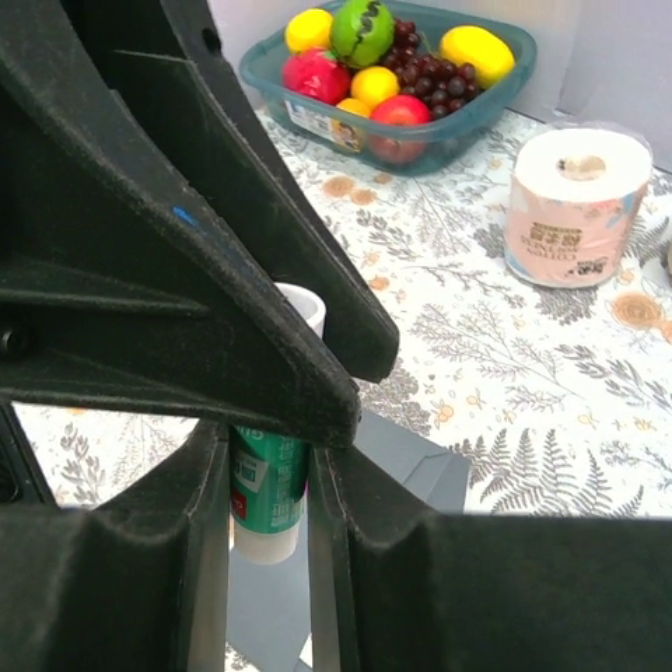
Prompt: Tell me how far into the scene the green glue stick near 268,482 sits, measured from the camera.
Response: 0.116 m

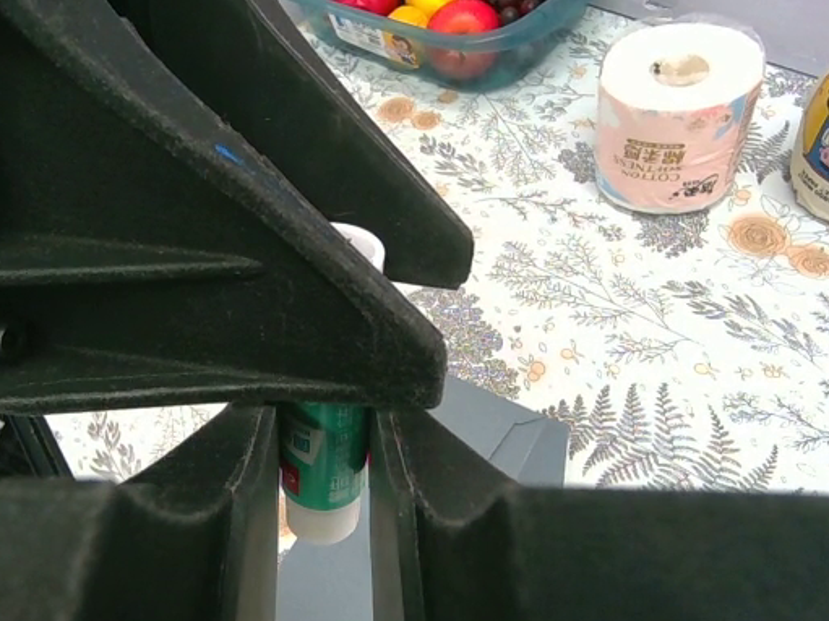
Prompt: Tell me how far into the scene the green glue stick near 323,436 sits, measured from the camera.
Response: 0.111 m

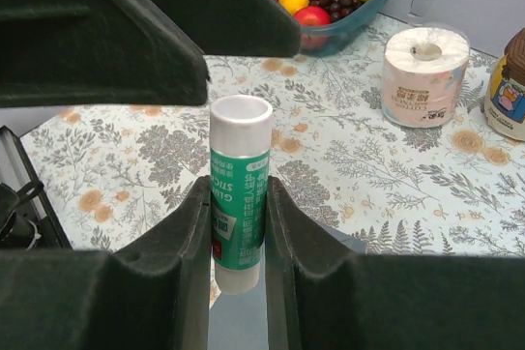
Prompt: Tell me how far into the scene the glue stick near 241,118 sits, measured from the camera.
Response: 0.109 m

